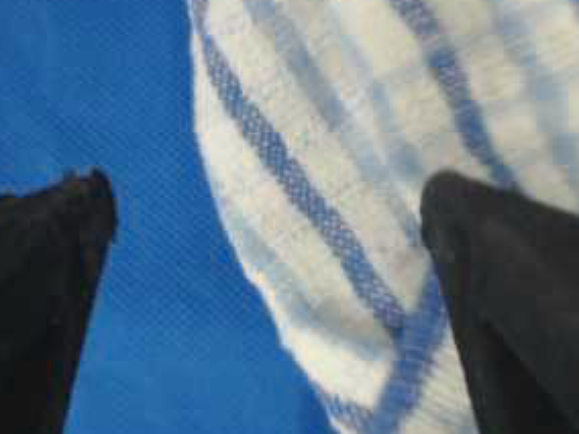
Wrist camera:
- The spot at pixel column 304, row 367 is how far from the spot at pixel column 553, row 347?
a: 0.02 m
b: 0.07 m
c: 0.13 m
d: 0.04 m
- c: 0.13 m
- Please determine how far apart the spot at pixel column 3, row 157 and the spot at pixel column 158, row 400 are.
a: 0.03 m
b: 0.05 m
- b: 0.05 m
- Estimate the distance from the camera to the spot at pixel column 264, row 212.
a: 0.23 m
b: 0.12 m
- a: 0.23 m
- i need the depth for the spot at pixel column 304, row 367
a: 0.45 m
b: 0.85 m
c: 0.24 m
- c: 0.24 m
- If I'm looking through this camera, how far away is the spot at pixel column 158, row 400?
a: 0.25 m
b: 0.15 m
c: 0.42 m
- a: 0.25 m
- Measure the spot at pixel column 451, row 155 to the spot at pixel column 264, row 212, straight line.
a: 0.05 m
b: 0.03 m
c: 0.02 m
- b: 0.03 m
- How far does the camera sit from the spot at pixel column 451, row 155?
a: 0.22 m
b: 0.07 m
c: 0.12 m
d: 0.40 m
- a: 0.22 m
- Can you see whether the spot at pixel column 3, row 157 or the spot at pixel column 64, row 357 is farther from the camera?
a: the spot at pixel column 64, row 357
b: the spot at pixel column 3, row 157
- b: the spot at pixel column 3, row 157
